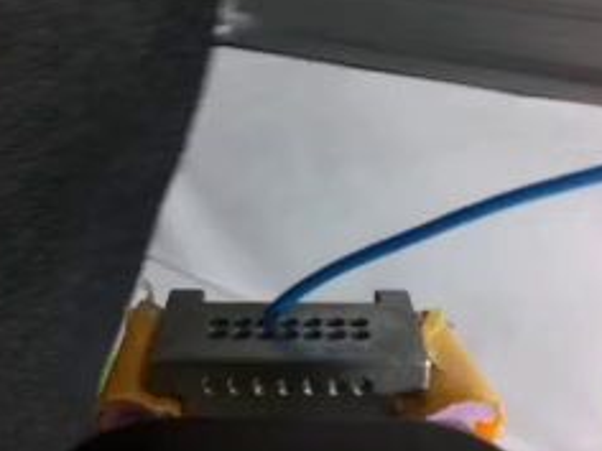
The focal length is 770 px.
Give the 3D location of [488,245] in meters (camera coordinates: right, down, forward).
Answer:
(0.105, 0.011, 0.433)

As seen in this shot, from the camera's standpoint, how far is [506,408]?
45.8 cm

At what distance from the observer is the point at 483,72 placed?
40.9 centimetres

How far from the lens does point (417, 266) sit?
0.461m

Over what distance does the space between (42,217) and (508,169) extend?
0.278m

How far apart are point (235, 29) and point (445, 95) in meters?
0.143

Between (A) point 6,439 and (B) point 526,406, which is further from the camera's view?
(A) point 6,439

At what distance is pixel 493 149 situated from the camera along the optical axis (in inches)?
16.34

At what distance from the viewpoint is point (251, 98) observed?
48.5 cm

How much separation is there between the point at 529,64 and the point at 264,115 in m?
0.165

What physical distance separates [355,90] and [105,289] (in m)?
0.248

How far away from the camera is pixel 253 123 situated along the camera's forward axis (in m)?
0.490

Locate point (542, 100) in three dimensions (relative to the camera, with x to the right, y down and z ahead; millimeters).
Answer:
(123, -64, 397)

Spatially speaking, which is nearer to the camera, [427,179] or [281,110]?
[427,179]

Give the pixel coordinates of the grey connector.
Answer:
(286, 335)

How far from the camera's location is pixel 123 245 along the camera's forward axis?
1.811 ft

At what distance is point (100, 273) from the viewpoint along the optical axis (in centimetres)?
55.2

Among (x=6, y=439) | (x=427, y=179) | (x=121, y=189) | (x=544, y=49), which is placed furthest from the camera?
(x=6, y=439)

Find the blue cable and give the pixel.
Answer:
(524, 197)
